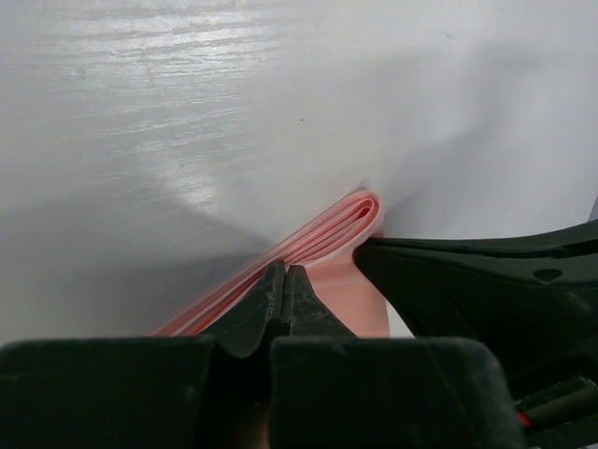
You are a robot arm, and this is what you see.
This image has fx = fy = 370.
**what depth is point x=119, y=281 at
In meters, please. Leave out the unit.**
0.114

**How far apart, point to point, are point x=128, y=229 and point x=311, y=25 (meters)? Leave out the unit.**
0.091

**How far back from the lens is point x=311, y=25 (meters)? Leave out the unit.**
0.125

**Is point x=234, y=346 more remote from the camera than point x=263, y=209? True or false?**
false

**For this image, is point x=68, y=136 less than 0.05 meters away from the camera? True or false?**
false

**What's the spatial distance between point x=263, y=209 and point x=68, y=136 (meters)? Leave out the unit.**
0.068

